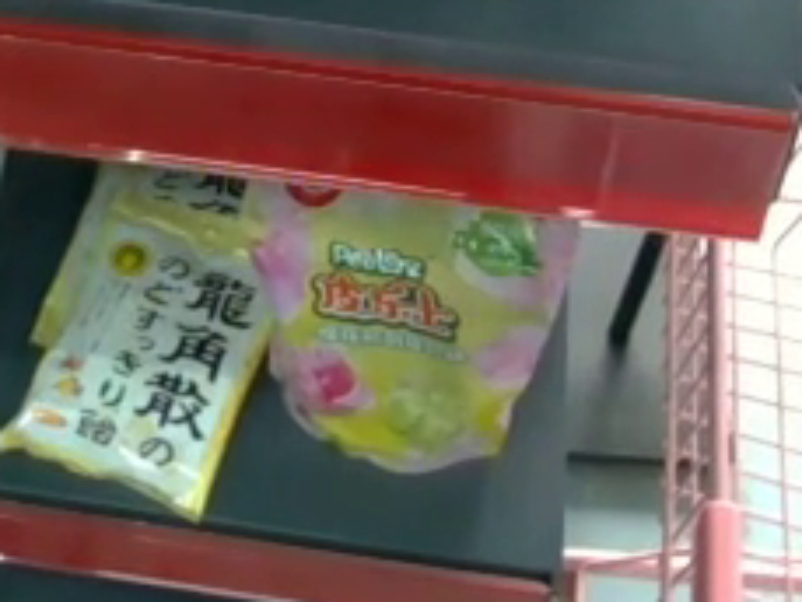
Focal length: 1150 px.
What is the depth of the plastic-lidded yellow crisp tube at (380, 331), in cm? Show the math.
Physical span ≈ 14.1 cm
Edge pixels: (279, 319), (540, 351)
Apparent span = √((540 - 279)² + (351 - 319)²) = 263 px
Depth = focal length · physical span / apparent span = 1150 · 14.1 / 263 = 61.7 cm
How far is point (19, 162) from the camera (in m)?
0.813
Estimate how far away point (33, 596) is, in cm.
101.6
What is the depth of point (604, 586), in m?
1.070
